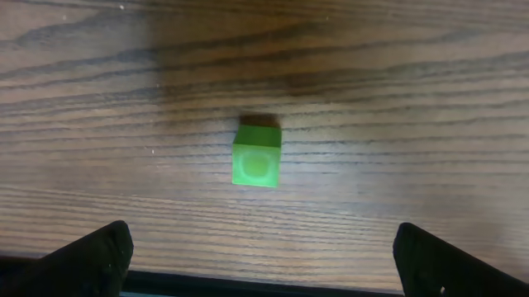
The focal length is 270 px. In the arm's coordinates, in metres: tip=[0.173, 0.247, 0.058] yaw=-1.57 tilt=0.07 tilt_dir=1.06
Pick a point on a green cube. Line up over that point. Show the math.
Green cube: pixel (257, 157)
Where the gripper would land: (271, 165)
Error right in the picture ≈ -0.007 m
Error up in the picture ≈ 0.004 m
Picture right, in the arm's axes = (cos(yaw), sin(yaw)) = (cos(-1.57), sin(-1.57)) = (0.001, -1.000)
Picture up, in the arm's axes = (-sin(yaw), cos(yaw)) = (1.000, 0.001)
Move = error right × picture right + error up × picture up = -0.007 × (0.001, -1.000) + 0.004 × (1.000, 0.001) = (0.004, 0.007) m
Target = tip + move = (0.173, 0.247) + (0.004, 0.007) = (0.177, 0.254) m
Distance to move = √(0.004² + 0.007²) = 0.008 m
Lined up already (within 0.02 m)? 0.008 < 0.02, so yes
